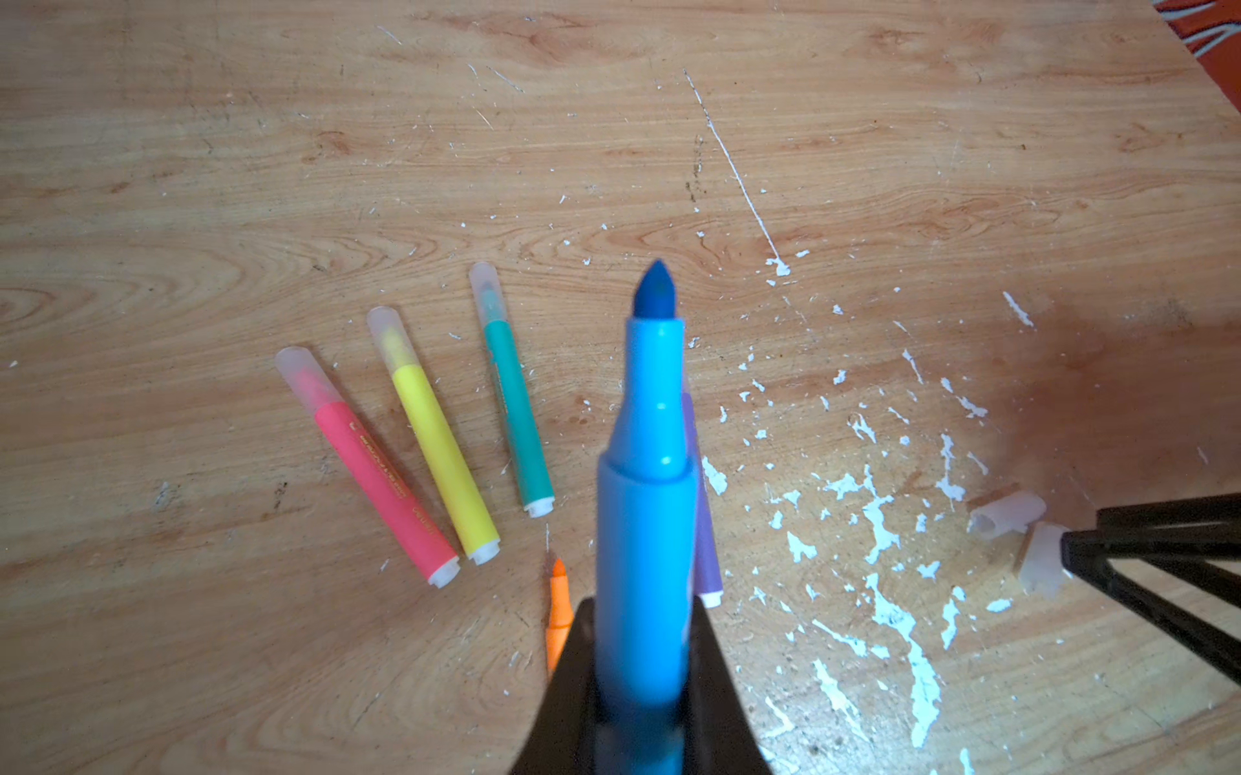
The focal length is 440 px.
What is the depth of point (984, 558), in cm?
24.2
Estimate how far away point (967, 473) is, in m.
0.259
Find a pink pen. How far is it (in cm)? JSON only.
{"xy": [411, 526], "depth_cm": 19.7}
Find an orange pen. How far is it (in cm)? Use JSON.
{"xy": [558, 585], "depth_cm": 20.0}
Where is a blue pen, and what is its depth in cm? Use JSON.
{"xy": [648, 466], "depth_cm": 5.9}
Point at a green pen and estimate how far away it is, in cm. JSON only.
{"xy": [493, 316], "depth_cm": 23.7}
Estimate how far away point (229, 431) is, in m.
0.212
